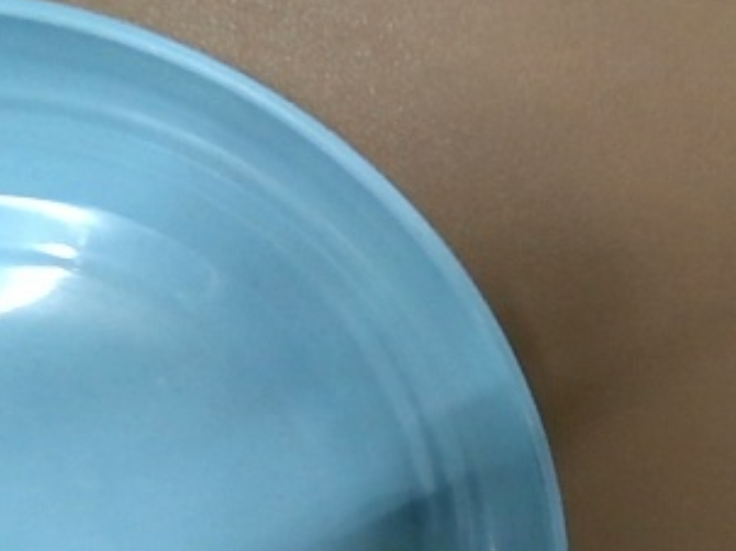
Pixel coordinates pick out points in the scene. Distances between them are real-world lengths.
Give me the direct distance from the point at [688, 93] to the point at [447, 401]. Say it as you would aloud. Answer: seven centimetres
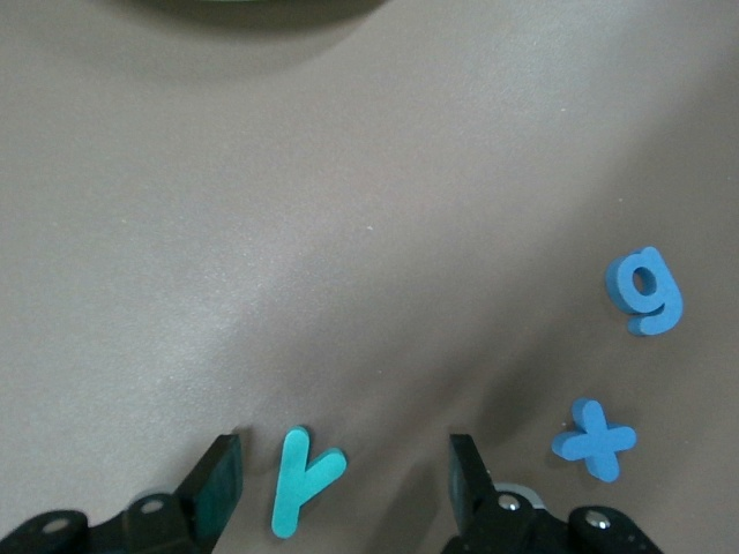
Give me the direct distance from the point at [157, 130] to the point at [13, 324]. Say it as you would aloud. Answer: eight centimetres
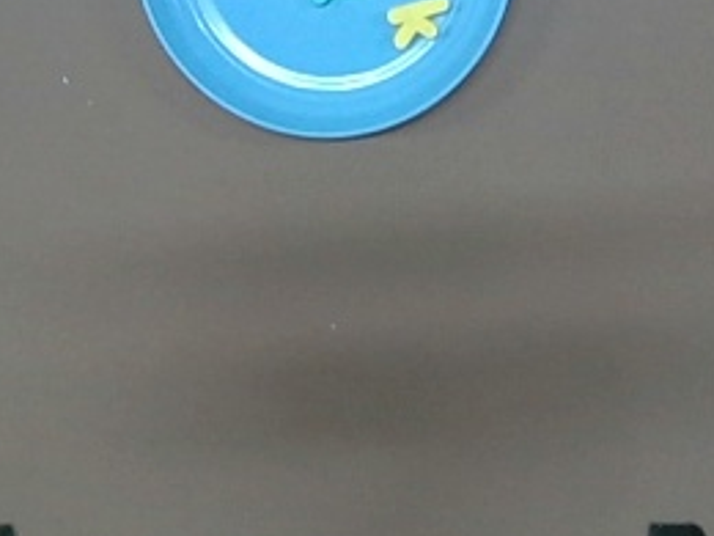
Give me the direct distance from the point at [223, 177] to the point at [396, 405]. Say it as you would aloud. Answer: sixteen centimetres
